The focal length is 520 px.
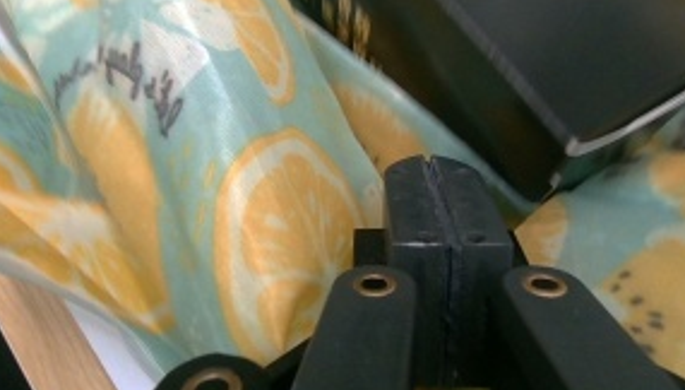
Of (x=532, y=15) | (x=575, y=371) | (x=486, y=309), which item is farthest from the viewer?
(x=532, y=15)

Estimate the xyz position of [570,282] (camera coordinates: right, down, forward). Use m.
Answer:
(0.031, 0.012, 0.070)

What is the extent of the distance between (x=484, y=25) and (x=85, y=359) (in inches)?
4.53

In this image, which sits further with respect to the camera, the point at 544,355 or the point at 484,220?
the point at 484,220

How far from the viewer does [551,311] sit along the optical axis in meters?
0.064

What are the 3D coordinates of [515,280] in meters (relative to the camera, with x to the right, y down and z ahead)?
(0.024, 0.012, 0.071)

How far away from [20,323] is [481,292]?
11.6 cm

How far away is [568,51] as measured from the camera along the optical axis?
9.5cm

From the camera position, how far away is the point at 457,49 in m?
0.104

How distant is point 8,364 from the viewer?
0.613 feet

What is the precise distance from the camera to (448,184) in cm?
9.2

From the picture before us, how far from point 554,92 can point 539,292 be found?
4.2 cm

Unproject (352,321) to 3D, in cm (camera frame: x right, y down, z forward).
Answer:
(0.1, 1.5, 6.4)

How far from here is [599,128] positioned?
0.295 ft

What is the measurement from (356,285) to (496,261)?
2.1 centimetres

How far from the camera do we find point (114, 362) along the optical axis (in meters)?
0.112

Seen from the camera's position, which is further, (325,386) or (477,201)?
(477,201)

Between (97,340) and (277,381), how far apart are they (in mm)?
81

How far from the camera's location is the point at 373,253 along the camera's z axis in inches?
3.48

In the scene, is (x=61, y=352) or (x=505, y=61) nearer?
(x=505, y=61)

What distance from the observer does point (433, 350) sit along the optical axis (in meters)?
0.080

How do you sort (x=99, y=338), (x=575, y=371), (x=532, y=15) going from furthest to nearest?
(x=99, y=338) > (x=532, y=15) > (x=575, y=371)

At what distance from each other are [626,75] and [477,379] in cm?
6.1
